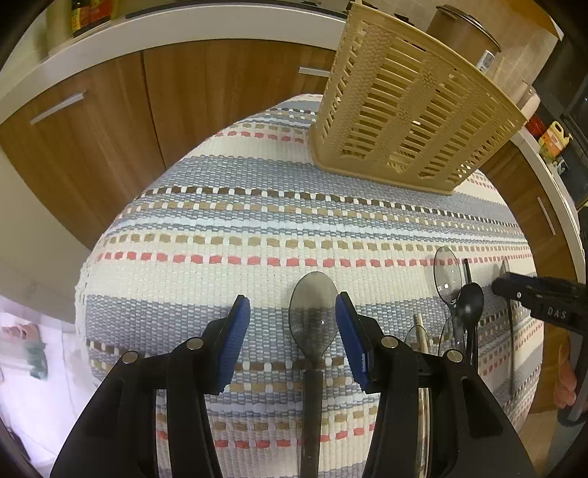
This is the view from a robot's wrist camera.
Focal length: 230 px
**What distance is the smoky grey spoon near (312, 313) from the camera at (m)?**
0.140 metres

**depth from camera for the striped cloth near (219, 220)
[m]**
0.159 metres

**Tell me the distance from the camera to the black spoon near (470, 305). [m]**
0.153 metres

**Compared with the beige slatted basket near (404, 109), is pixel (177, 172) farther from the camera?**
yes

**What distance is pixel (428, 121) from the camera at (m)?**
0.136 metres

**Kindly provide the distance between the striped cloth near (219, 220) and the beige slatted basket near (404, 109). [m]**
0.159 metres

